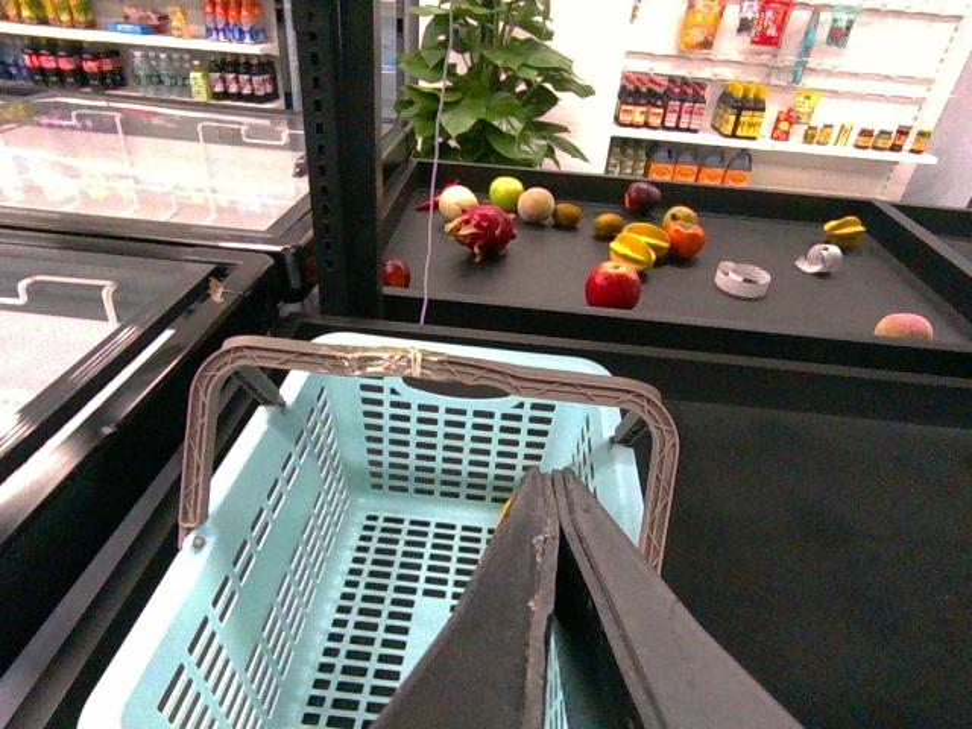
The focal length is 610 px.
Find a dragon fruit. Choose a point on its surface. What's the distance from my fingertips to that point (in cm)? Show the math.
Where the fingertips would meet: pixel (547, 482), depth ~ 10.2 cm
Dragon fruit: pixel (483, 228), depth ~ 119.0 cm
Ahead = object depth - fingertip depth = 119.0 - 10.2 = 108.8 cm
Right of the fingertips ~ -1.4 cm
Down from the fingertips ~ -30.1 cm
Total distance = sqrt(ahead**2 + right**2 + down**2) = sqrt(108.8**2 + (-1.4)**2 + (-30.1)**2) = 112.9 cm
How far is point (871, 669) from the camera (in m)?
0.547
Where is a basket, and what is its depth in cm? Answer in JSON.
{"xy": [336, 542], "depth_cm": 60.4}
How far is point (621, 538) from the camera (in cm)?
8.0
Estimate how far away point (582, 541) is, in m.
0.078
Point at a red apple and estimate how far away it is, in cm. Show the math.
Position in the image: (612, 287)
Edge pixels: (587, 282), (641, 287)
Span in the image = sqrt((641 - 587)**2 + (287 - 282)**2) = 54 px
Real span ~ 9.4 cm
Distance from the camera = focal length * real span / span in the image = 610 * 9.4 / 54 = 106.2 cm
